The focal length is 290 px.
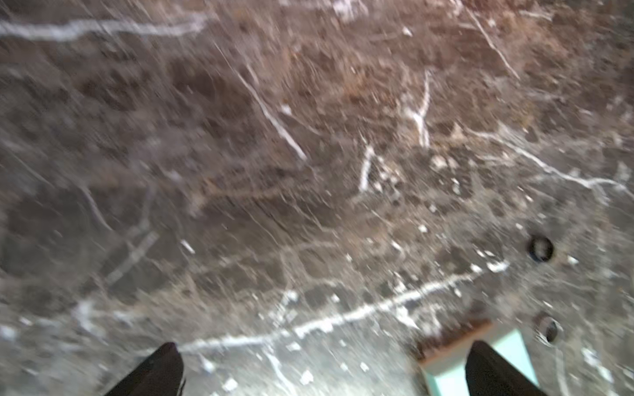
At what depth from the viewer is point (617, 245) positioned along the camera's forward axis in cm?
29.6

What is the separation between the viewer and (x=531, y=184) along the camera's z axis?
0.28m

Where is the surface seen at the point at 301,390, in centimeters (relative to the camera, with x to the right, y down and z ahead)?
(-1.1, 13.3, 22.1)

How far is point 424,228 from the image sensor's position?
0.842ft

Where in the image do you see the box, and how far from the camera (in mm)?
(452,386), 228 mm

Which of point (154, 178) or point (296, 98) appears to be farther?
point (296, 98)

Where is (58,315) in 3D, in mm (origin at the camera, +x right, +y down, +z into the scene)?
(-169, 72, 197)

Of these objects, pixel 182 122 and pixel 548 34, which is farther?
pixel 548 34

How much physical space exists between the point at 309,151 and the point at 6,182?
0.687 ft

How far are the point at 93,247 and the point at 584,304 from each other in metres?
0.42

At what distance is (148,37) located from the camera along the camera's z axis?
0.23 metres

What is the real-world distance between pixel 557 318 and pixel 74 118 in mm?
432

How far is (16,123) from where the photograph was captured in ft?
0.68

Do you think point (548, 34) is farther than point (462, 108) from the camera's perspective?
Yes

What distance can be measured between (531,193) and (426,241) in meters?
0.12

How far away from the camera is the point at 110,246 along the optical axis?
0.683 ft

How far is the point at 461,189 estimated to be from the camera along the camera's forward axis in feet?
0.88

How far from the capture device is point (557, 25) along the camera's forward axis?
1.048 feet
